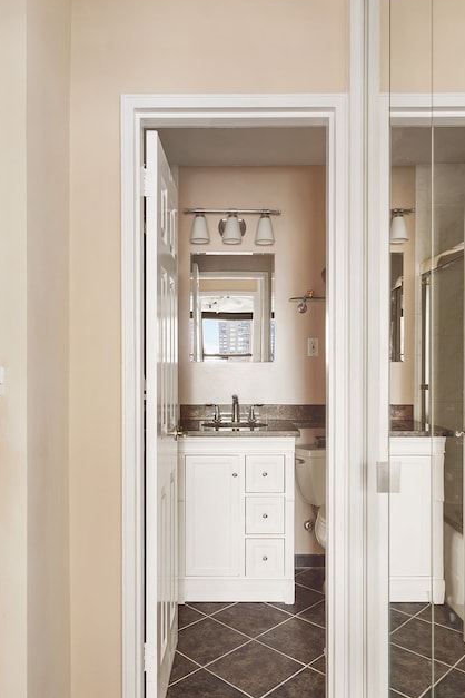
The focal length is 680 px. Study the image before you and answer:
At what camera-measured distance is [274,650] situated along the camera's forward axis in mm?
3100

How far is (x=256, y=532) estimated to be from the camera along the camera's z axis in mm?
3728

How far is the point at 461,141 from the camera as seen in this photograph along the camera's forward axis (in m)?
1.22

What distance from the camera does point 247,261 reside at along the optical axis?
14.9 ft

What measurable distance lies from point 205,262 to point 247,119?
227 cm

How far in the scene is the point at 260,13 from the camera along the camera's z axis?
7.50 ft

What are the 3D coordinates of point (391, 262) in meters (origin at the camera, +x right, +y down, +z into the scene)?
(0.41, -0.22, 1.80)

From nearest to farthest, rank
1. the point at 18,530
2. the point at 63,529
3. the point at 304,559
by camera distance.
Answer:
the point at 18,530 < the point at 63,529 < the point at 304,559

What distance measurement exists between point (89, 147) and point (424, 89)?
3.73ft

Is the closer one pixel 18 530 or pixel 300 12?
pixel 18 530

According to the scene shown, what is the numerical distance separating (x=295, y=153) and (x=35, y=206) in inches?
106

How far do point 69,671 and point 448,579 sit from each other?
1.38 meters

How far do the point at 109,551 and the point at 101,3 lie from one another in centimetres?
174

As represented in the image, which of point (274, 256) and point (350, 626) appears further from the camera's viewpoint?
point (274, 256)

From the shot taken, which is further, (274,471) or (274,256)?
(274,256)

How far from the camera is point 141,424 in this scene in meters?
2.24

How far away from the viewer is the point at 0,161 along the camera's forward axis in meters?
1.78

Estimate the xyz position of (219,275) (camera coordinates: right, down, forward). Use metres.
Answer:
(-0.08, -0.47, 4.56)

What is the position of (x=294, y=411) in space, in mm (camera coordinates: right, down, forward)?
(410, 417, 4499)

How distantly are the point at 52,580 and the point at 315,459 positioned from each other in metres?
2.41

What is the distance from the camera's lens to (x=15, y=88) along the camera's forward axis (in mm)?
1787

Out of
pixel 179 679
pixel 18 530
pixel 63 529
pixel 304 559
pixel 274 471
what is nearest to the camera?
pixel 18 530

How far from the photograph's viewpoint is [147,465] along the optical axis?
88.4 inches
